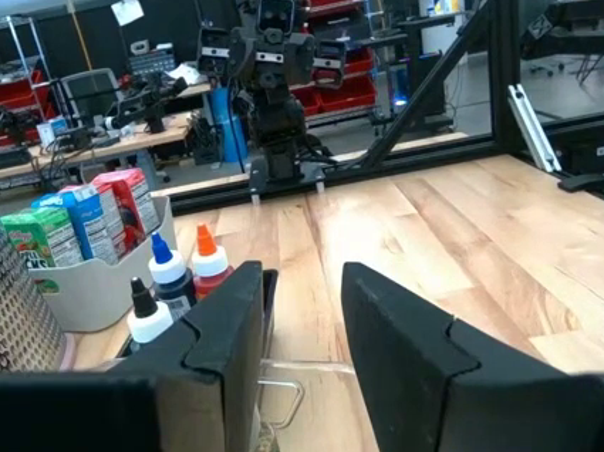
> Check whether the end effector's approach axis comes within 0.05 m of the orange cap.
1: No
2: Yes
1: No
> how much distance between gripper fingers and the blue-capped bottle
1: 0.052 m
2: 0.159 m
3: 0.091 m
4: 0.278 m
4: 0.278 m
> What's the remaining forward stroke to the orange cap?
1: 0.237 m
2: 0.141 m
1: 0.237 m
